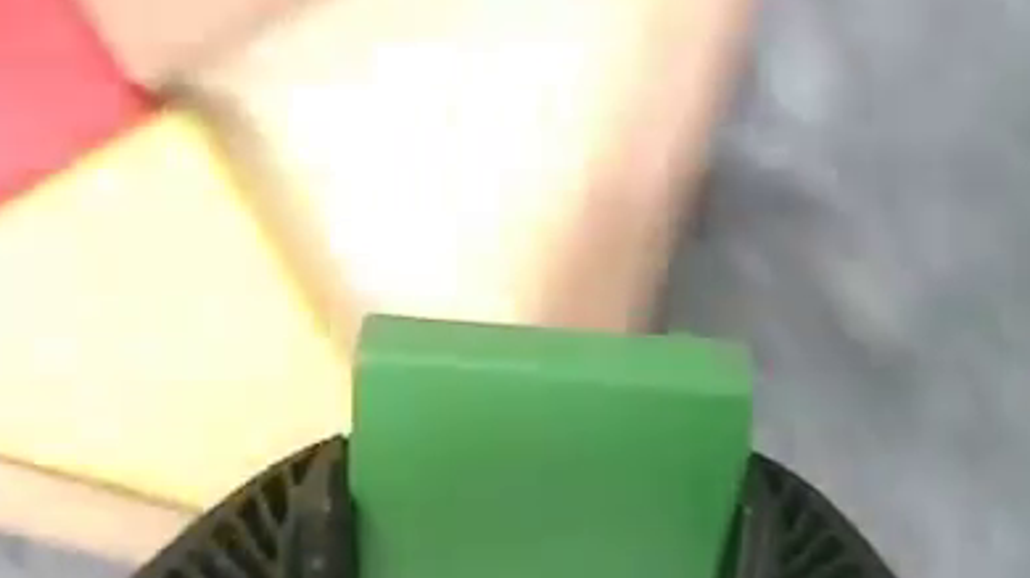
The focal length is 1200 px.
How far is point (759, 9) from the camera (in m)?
0.151
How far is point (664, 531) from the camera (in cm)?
11.8
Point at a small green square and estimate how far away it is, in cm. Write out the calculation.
Position in the image: (542, 473)
Opposite edges: (353, 489), (733, 513)
Apparent span = sqrt((733 - 353)^2 + (513 - 489)^2) = 381 px
True span: about 3.7 cm
Distance = focal length * true span / apparent span = 1200 * 3.7 / 381 = 11.7 cm
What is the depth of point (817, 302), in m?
0.164
